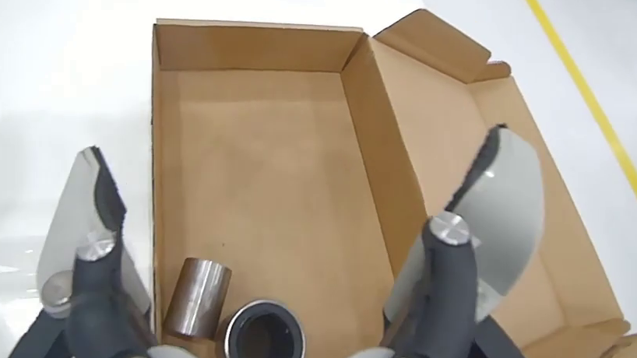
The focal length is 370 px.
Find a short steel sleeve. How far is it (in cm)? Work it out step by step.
Position in the image: (199, 296)
Opposite edges: (174, 293), (222, 306)
Apparent size = √((222 − 174)² + (306 − 293)²) = 50 px
Physical size ≈ 3.5 cm
Depth = focal length × physical size / apparent size = 370 × 3.5 / 50 = 25.9 cm
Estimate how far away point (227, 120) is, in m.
0.37
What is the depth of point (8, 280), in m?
0.27
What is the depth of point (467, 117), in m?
0.43
